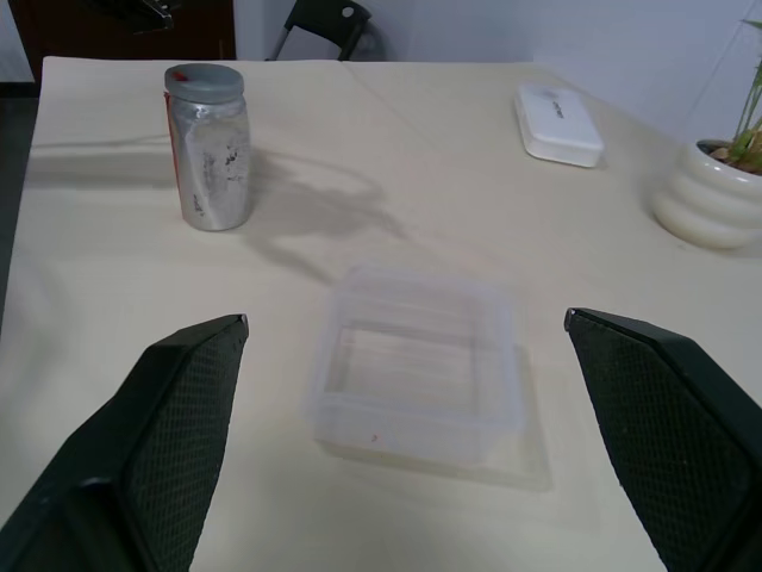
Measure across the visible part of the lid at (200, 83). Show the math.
True span ≈ 4.7 cm
Opposite edges: (166, 83), (243, 83)
Apparent span = 243 - 166 = 77 px
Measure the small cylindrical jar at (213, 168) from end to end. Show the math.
True span ≈ 11.7 cm
Opposite edges: (201, 63), (221, 229)
Apparent span = sqrt((221 - 201)^2 + (229 - 63)^2) = 167 px
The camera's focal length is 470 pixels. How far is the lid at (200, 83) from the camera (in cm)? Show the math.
Distance from the camera = focal length * true span / apparent span = 470 * 4.7 / 77 = 28.7 cm
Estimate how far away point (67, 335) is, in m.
0.28
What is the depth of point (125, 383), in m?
0.07
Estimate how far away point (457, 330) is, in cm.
31.7
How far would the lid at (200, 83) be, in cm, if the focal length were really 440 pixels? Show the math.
Distance from the camera = focal length * true span / apparent span = 440 * 4.7 / 77 = 26.9 cm
